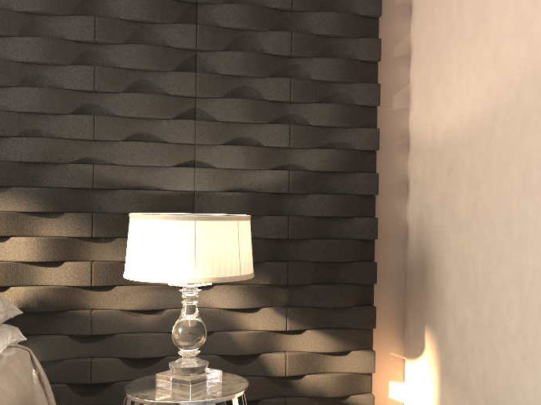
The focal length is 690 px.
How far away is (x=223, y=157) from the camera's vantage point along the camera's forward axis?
3.00m

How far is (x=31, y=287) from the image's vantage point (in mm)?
2901

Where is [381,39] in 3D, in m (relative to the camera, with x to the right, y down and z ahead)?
(0.49, -0.72, 3.06)

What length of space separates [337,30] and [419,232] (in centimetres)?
95

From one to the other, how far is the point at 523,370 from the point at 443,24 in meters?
1.42

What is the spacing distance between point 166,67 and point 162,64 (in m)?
0.02

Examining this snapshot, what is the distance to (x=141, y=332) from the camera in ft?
9.80

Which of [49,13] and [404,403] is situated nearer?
[49,13]

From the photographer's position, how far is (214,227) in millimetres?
2407

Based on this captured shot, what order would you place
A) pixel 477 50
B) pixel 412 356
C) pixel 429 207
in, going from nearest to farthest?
pixel 477 50 < pixel 429 207 < pixel 412 356

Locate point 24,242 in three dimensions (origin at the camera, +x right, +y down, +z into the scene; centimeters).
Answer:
(-97, 16, 290)

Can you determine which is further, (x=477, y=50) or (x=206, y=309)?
(x=206, y=309)

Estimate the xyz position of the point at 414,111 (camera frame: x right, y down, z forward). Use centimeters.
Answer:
(65, -41, 307)

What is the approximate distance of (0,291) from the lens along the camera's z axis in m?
2.92

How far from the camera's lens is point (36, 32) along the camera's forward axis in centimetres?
294

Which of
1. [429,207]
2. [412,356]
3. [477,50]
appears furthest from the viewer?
[412,356]

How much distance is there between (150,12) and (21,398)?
156 centimetres

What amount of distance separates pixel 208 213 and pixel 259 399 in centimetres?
84

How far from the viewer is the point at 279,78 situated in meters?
3.01

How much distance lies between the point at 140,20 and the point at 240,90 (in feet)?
1.60

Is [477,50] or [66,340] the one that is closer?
[477,50]

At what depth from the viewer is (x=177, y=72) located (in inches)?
117

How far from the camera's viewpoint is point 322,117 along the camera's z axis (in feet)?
9.96
